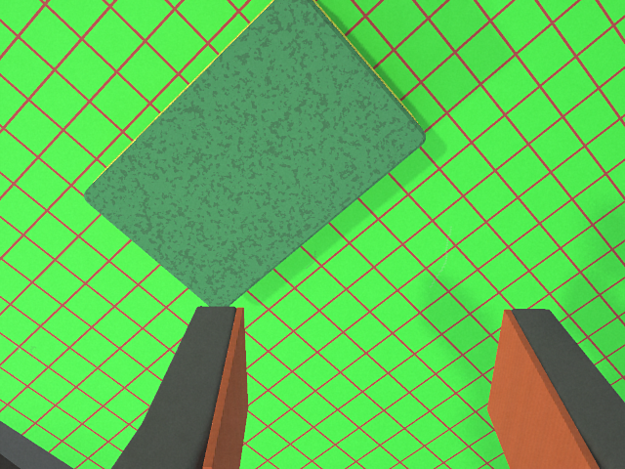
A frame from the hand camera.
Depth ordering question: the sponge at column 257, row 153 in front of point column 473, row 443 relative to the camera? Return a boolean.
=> true
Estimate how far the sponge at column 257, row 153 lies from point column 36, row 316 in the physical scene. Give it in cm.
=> roughly 11.7 cm
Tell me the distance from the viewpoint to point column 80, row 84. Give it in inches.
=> Around 7.6 in.
